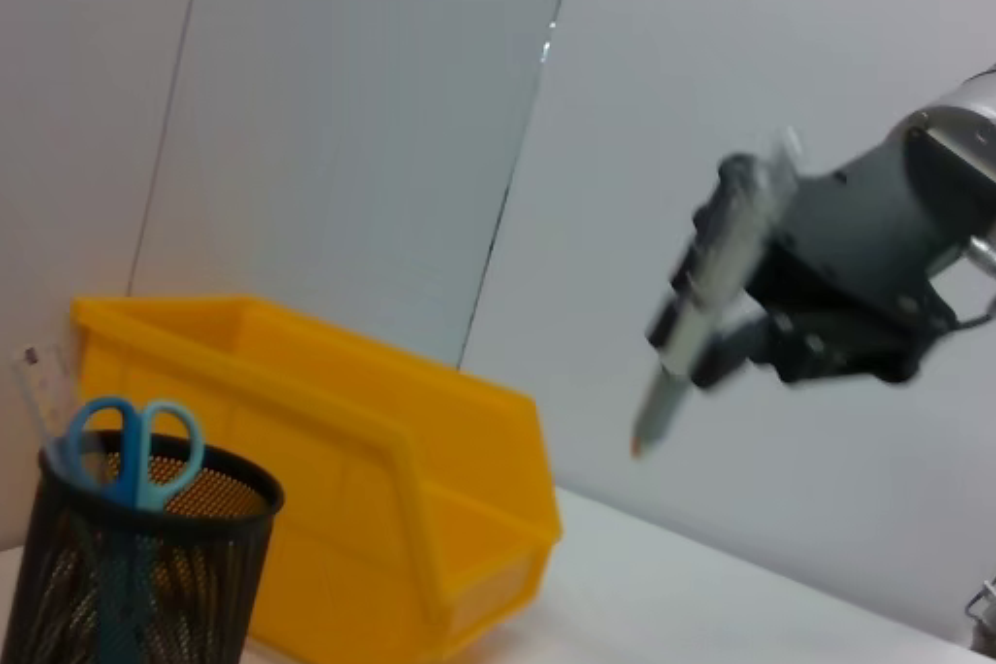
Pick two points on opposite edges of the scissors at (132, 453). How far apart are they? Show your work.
Physical size ≈ 5.1 cm
Opposite edges: (65, 448), (201, 459)
Size in the image = √((201 - 65)² + (459 - 448)²) = 136 px
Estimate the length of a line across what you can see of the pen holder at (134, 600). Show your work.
Physical size ≈ 7.6 cm
Opposite edges: (13, 604), (240, 647)
Size in the image = √((240 - 13)² + (647 - 604)²) = 231 px
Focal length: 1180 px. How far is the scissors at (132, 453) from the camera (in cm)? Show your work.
Depth = focal length · physical size / size in the image = 1180 · 5.1 / 136 = 44.2 cm
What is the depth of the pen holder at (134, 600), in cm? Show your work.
Depth = focal length · physical size / size in the image = 1180 · 7.6 / 231 = 38.8 cm
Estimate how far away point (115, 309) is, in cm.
55.7
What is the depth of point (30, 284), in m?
0.523
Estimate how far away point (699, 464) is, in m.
0.873
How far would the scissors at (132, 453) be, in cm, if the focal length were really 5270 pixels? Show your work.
Depth = focal length · physical size / size in the image = 5270 · 5.1 / 136 = 197.6 cm
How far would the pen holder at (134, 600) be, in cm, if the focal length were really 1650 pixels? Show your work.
Depth = focal length · physical size / size in the image = 1650 · 7.6 / 231 = 54.3 cm
